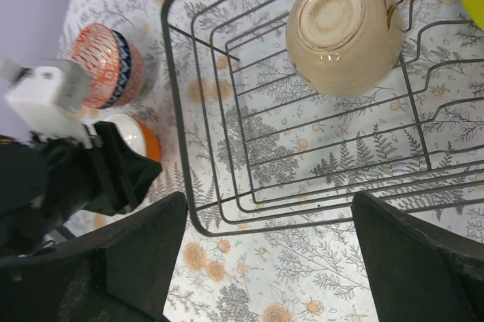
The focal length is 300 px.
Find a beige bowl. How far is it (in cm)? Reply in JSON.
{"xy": [345, 36], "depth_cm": 24.6}
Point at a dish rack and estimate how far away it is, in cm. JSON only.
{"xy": [429, 152], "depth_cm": 29.4}
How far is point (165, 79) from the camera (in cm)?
45.4
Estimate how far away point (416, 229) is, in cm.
9.2
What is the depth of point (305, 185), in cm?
35.2
